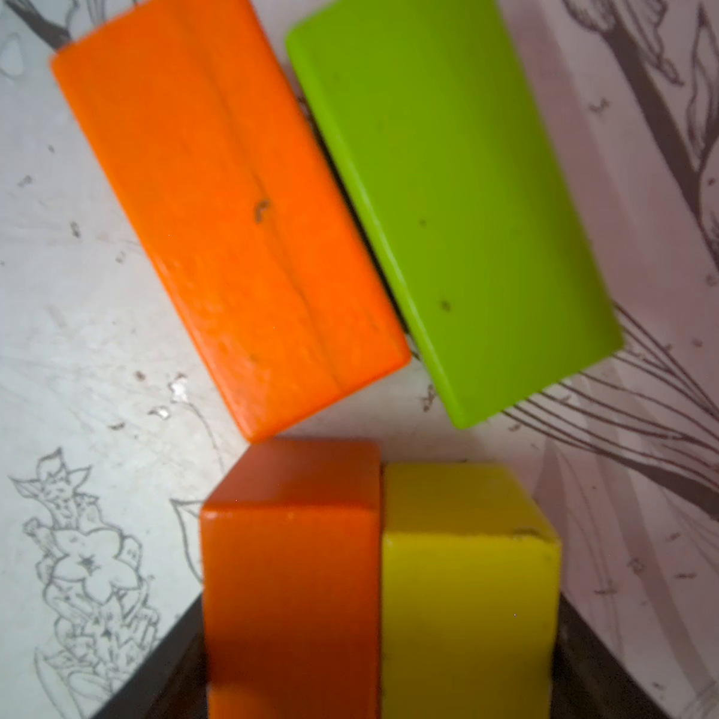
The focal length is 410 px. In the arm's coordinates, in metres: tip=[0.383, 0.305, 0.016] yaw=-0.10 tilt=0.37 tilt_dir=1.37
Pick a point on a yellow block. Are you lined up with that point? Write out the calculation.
Yellow block: at (470, 550)
Going straight down, the gripper lands at: (379, 583)
Gap right in the image ≈ 0.014 m
Gap up in the image ≈ 0.024 m
Image right, in the arm's axes = (cos(yaw), sin(yaw)) = (cos(-0.10), sin(-0.10)) = (0.995, -0.100)
Image up, in the arm's axes = (-sin(yaw), cos(yaw)) = (0.100, 0.995)
Move = gap right × image right + gap up × image up = 0.014 × (0.995, -0.100) + 0.024 × (0.100, 0.995) = (0.016, 0.022) m
Target = tip + move = (0.383, 0.305) + (0.016, 0.022) = (0.399, 0.327) m
Distance to move = √(0.016² + 0.022²) = 0.027 m
Lined up (within 0.02 m)? 0.027 ≥ 0.02, so no
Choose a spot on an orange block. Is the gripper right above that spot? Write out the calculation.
Orange block: at (174, 85)
Going straight down, the gripper lands at: (379, 583)
Gap right in the image ≈ -0.030 m
Gap up in the image ≈ 0.089 m
Image right, in the arm's axes = (cos(yaw), sin(yaw)) = (cos(-0.10), sin(-0.10)) = (0.995, -0.100)
Image up, in the arm's axes = (-sin(yaw), cos(yaw)) = (0.100, 0.995)
Move = gap right × image right + gap up × image up = -0.030 × (0.995, -0.100) + 0.089 × (0.100, 0.995) = (-0.021, 0.092) m
Target = tip + move = (0.383, 0.305) + (-0.021, 0.092) = (0.362, 0.397) m
Distance to move = √((-0.021)² + 0.092²) = 0.094 m
Lined up (within 0.02 m)? 0.094 ≥ 0.02, so no
